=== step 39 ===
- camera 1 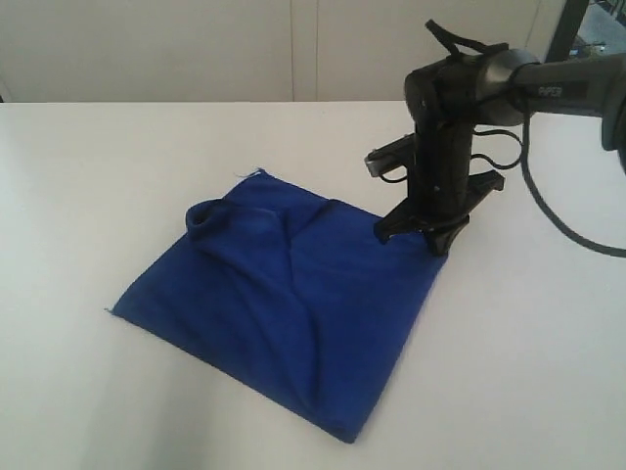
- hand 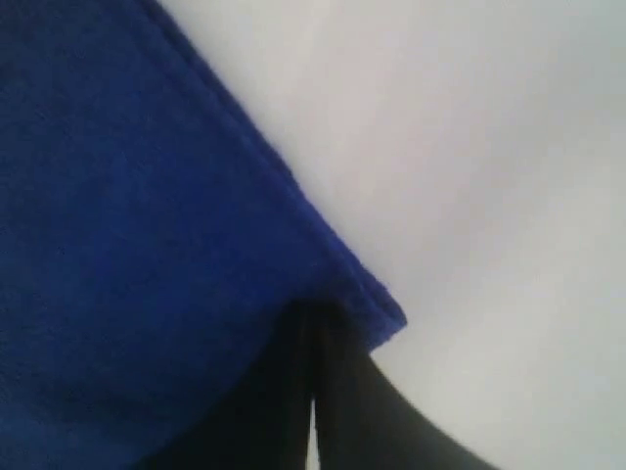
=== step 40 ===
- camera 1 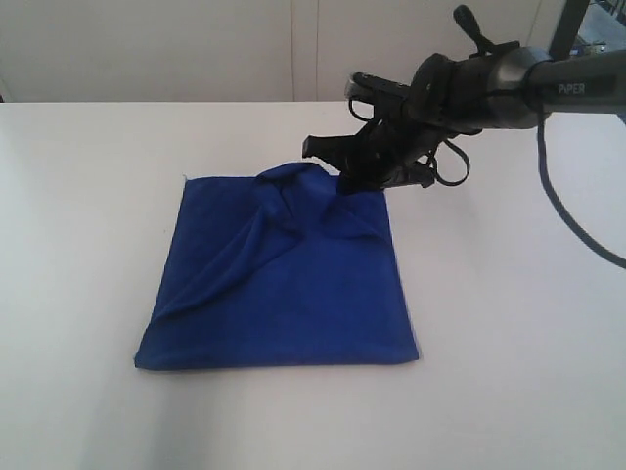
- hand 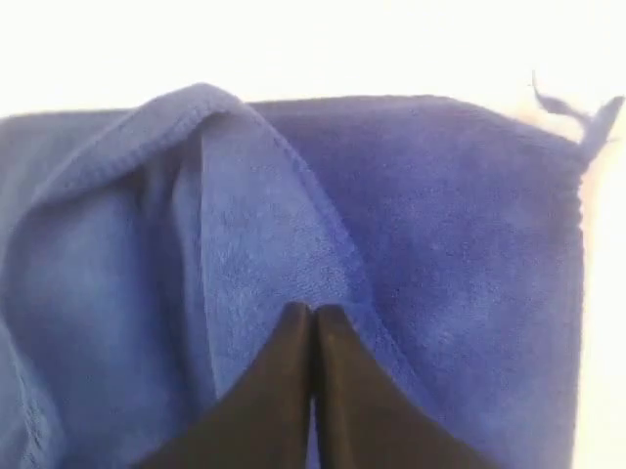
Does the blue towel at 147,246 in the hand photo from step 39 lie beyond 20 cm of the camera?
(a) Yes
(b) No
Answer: (b)
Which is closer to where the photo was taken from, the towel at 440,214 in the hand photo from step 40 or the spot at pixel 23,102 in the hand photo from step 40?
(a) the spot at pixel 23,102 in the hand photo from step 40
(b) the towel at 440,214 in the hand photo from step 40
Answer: (b)
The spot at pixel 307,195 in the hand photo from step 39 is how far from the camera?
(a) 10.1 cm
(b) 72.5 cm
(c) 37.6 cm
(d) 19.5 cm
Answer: (a)
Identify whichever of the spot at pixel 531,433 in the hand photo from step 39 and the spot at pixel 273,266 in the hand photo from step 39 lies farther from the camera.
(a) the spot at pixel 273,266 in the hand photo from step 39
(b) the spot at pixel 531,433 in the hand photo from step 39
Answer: (b)
